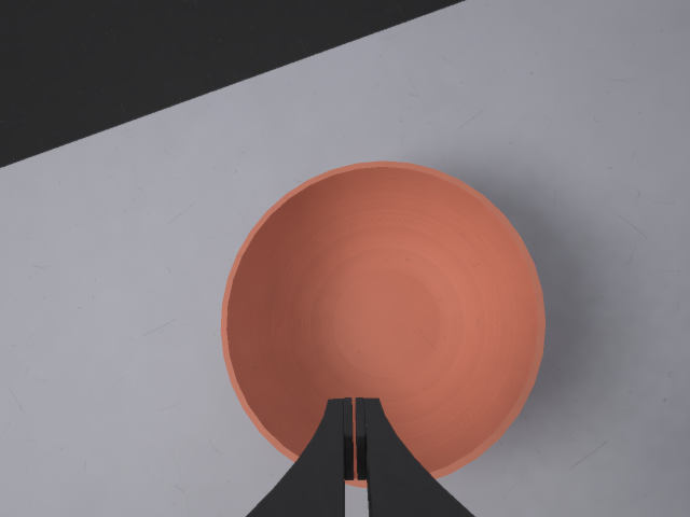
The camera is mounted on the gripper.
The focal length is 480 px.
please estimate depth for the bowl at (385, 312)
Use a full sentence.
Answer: By my estimate, the bowl at (385, 312) is 26 cm from the camera.
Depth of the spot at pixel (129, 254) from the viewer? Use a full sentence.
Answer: Relative to the camera, the spot at pixel (129, 254) sits at a depth of 31 cm.
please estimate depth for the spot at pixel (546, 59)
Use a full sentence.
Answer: The camera is separated from the spot at pixel (546, 59) by 28 cm.
